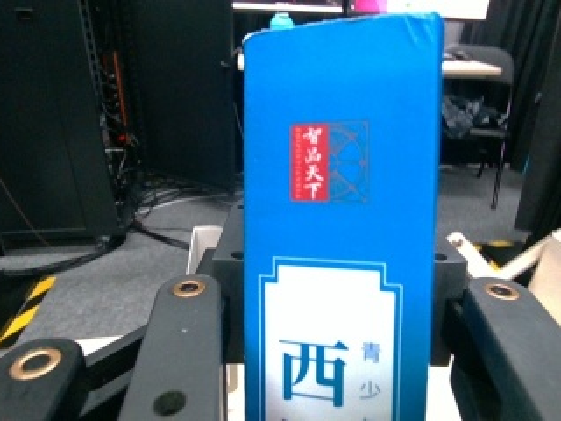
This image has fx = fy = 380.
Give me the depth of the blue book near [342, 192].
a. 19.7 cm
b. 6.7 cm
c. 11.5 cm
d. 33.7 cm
b.
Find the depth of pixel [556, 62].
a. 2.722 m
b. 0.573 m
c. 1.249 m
c.
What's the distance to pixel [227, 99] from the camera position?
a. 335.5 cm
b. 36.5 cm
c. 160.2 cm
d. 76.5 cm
c.
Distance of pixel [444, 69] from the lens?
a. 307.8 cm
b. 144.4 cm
b.
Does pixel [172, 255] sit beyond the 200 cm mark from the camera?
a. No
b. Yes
a.
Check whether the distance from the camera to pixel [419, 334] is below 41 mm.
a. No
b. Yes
a.
